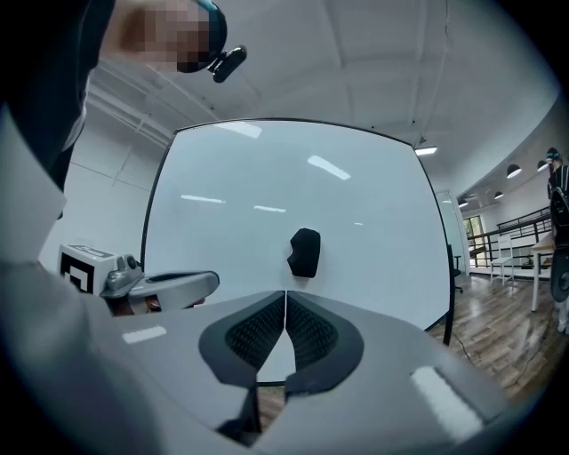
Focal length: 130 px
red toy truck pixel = not in this picture
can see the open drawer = nope
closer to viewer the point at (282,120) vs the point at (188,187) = the point at (188,187)
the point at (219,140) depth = 43.1 cm
